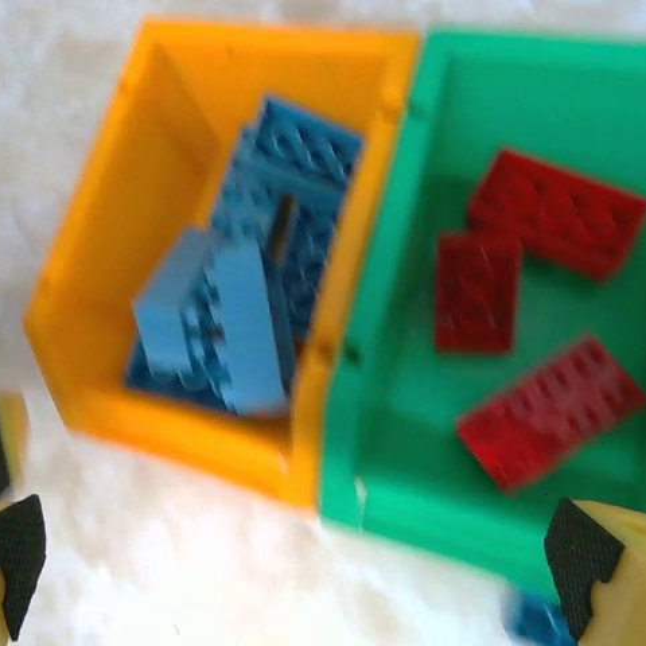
Would moving the blue lego seen at (257, 353) leftward in the camera view bring it horizontally closer to the red lego seen at (568, 218)? No.
If this photo were flipped top-to-bottom, which side of the red lego seen at (568, 218) would the blue lego seen at (257, 353) be on: left or right? Left.
